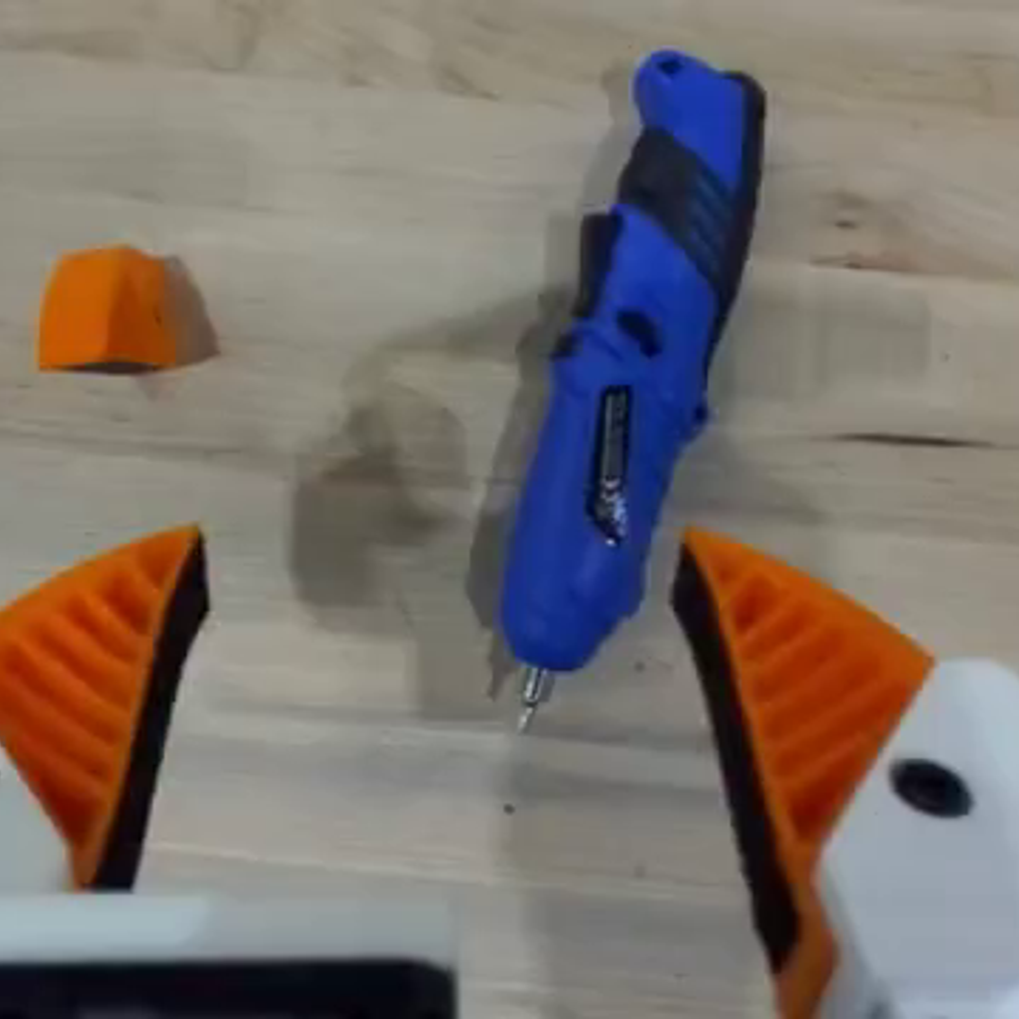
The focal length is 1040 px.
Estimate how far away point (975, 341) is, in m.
0.366
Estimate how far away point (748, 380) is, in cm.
36.8
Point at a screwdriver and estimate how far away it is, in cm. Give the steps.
Pixel: (663, 250)
Edge pixels: (550, 695), (708, 66)
Span in pixels = √((708 - 550)² + (695 - 66)²) = 649 px
Actual span ≈ 21.9 cm
Depth = focal length × actual span / span in pixels = 1040 × 21.9 / 649 = 35.1 cm
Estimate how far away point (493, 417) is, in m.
0.370
